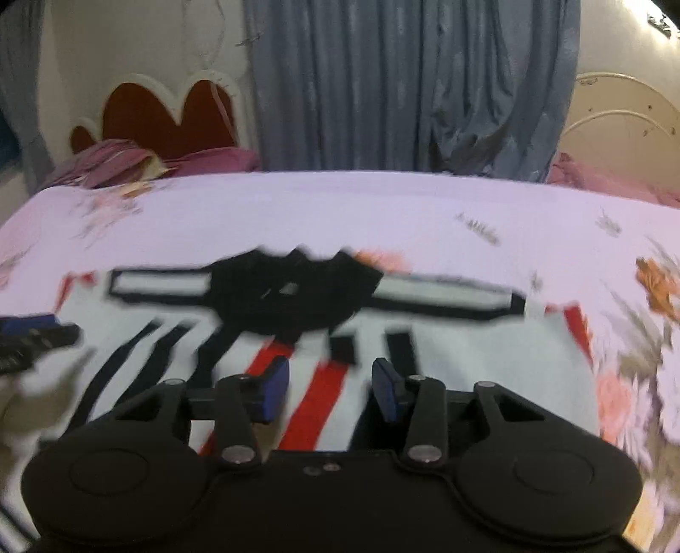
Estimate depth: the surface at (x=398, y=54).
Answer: 1025 millimeters
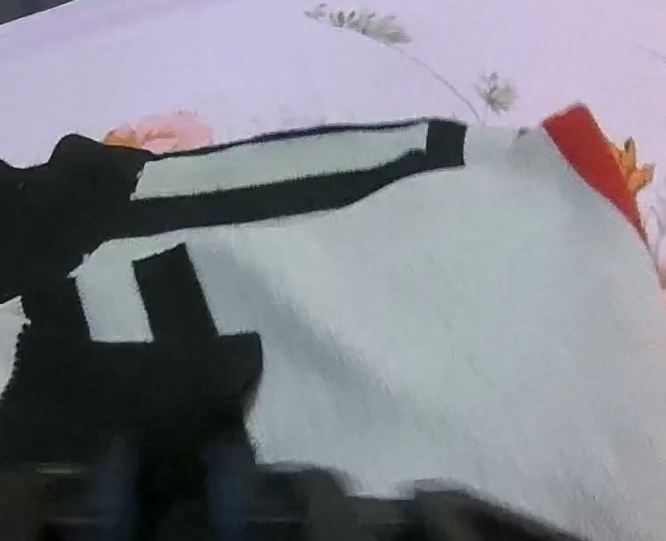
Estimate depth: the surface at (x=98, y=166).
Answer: 247 millimeters
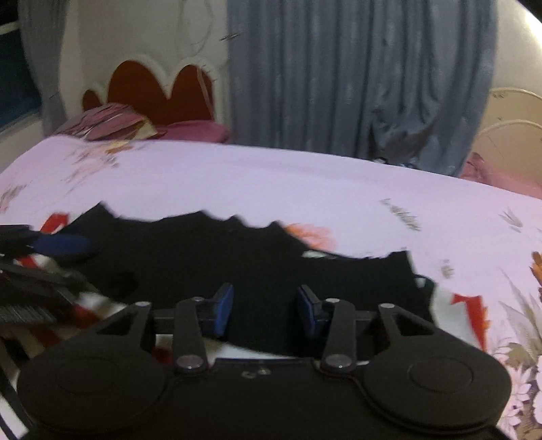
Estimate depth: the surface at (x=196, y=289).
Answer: 172 millimeters
